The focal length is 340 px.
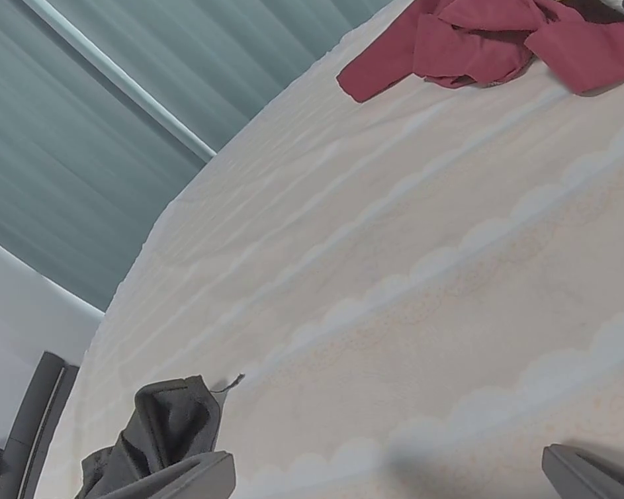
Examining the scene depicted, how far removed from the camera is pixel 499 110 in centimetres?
20.1

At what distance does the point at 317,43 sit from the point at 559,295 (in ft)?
5.016

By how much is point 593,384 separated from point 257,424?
17.5 centimetres

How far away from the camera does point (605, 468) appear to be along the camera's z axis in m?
0.052

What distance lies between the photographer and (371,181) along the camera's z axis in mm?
264

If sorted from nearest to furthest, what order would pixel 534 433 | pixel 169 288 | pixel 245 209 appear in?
pixel 534 433
pixel 245 209
pixel 169 288

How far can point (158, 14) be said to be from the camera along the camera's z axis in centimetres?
126.2

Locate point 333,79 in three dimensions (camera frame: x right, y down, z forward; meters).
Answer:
(0.035, -0.341, 0.658)

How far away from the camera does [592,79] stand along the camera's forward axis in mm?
141

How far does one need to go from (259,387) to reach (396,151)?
20.2 centimetres

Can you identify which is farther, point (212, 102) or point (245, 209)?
point (212, 102)

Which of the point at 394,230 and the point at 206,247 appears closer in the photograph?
the point at 394,230

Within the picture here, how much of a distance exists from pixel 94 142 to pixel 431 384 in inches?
79.07

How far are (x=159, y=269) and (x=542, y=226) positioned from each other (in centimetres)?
73.8

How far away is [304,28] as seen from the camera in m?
1.311

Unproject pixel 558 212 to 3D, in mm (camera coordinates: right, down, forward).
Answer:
(106, -19, 125)

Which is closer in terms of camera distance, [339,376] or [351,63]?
[339,376]

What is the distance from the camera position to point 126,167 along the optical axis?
1736 millimetres

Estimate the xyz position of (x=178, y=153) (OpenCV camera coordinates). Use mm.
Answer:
(-673, -480, 1686)

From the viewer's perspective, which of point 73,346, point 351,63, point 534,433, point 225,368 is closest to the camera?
point 534,433

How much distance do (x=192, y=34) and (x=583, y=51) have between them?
1566mm

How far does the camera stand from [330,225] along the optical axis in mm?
266

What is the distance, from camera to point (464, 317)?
0.432 ft
